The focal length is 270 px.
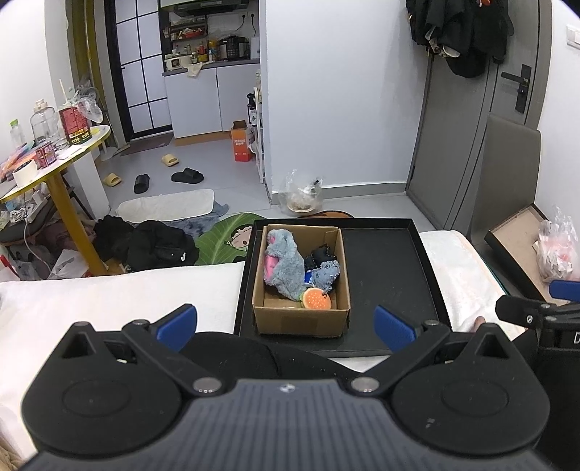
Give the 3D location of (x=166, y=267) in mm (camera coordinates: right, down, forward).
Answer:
(-526, 113, 1104)

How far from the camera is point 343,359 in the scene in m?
0.431

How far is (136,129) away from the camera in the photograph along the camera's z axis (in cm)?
258.4

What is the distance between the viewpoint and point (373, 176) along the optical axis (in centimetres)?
160.2

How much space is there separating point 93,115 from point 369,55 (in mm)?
1274

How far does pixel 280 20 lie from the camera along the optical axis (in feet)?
3.024

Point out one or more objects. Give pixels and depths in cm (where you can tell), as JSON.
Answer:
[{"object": "orange burger-shaped toy", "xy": [317, 299], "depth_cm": 47.8}, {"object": "white bed cover", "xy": [127, 294], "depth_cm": 53.4}, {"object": "black tray", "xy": [388, 275], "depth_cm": 56.8}, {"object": "dark soft toy", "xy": [321, 255], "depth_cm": 54.7}, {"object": "yellow round table", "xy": [54, 167]}, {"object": "cardboard box", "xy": [301, 319], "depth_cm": 41.5}]

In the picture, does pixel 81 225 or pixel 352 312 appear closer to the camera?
pixel 352 312

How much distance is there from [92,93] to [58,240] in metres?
1.942

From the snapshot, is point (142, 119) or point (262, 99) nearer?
point (262, 99)

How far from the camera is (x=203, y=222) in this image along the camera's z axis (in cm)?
146.0

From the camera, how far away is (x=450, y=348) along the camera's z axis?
79 mm

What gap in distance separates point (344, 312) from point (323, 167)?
1231 mm

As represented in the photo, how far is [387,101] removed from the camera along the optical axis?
1.278m

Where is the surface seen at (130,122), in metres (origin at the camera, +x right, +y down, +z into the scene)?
(-1.791, -1.375, 2.506)

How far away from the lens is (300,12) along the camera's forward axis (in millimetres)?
902

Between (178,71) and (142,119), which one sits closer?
(178,71)

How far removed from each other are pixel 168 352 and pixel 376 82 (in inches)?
59.85
